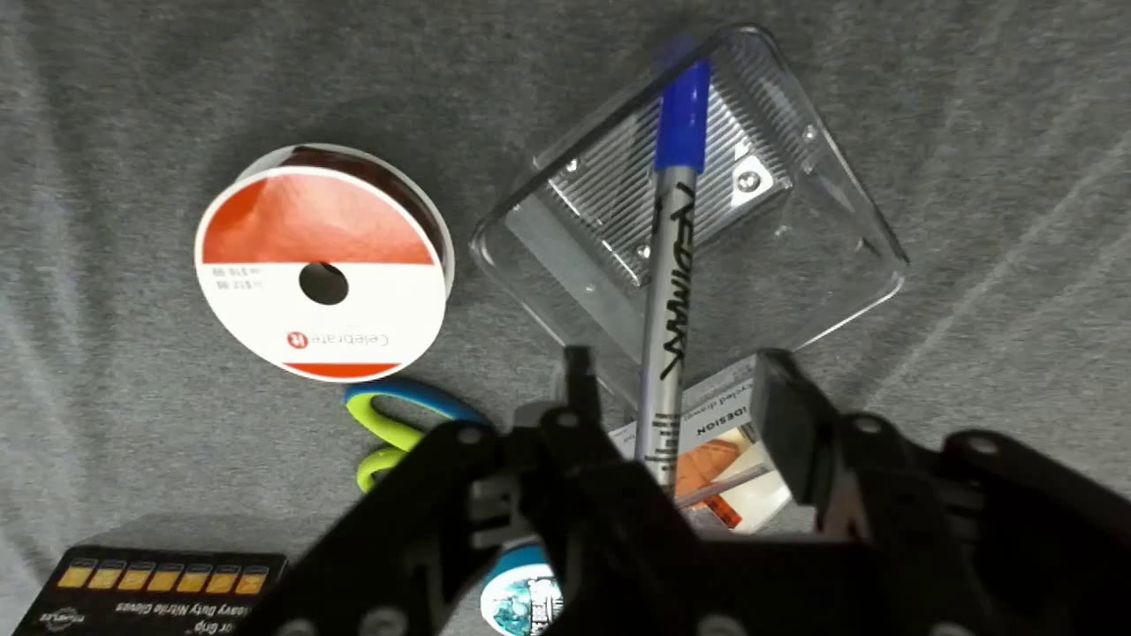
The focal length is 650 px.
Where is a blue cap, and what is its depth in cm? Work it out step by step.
Pixel: (681, 138)
Endpoints: (679, 166), (685, 71)
Span in the image = sqrt((685 - 679)**2 + (166 - 71)**2) = 95 px
Physical span ~ 3.4 cm
Distance from the camera = focal length * physical span / span in the image = 650 * 3.4 / 95 = 23.3 cm
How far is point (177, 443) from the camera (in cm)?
34.3
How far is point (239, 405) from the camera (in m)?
0.33
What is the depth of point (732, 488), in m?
0.29
